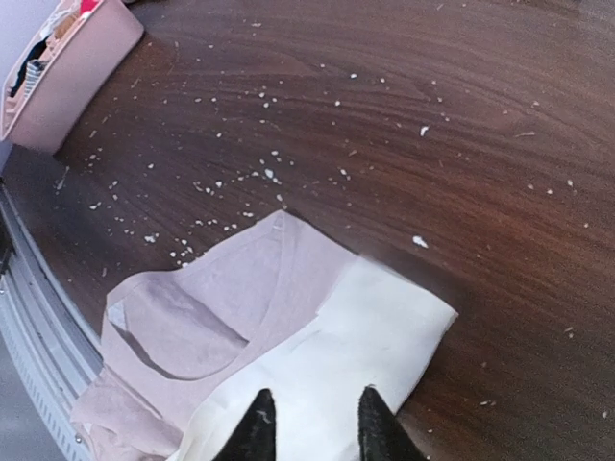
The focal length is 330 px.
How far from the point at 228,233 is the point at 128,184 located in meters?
0.13

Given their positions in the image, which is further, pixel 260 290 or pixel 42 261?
pixel 42 261

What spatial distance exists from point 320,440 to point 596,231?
18.8cm

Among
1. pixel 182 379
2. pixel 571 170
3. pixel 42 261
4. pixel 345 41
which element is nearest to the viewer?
pixel 571 170

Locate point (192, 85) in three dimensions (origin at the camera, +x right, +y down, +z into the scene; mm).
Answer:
(-109, -130, 267)

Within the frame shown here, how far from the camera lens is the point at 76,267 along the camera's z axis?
26.3 centimetres

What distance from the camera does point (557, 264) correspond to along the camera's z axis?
139mm

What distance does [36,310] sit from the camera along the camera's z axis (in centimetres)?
27.7

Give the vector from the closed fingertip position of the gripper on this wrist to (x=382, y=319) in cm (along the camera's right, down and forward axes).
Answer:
(3.3, -1.0, 6.0)

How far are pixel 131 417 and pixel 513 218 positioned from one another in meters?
0.30

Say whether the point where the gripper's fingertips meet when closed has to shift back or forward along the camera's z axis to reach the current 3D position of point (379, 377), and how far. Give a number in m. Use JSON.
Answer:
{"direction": "forward", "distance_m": 0.053}

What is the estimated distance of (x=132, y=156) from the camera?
0.27m

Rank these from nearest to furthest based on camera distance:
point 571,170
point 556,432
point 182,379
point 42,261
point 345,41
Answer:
point 556,432 < point 571,170 < point 182,379 < point 345,41 < point 42,261

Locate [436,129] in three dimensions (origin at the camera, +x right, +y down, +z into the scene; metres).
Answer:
(0.075, -0.060, 0.181)

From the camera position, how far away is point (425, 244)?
167mm

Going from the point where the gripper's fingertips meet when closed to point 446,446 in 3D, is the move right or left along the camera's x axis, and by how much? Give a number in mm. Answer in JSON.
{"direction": "right", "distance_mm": 69}

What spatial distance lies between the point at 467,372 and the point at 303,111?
0.19m

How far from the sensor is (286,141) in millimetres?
214

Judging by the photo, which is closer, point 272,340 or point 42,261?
point 272,340

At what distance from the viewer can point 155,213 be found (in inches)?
9.41

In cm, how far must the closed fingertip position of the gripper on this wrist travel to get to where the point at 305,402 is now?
7.4

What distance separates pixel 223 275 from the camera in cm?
20.2

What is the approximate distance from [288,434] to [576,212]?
200mm

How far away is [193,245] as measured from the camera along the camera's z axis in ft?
0.71

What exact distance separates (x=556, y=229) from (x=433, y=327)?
0.292ft

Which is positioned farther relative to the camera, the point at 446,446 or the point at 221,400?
the point at 221,400

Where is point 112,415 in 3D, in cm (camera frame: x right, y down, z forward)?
(-16.4, 15.5, 20.4)
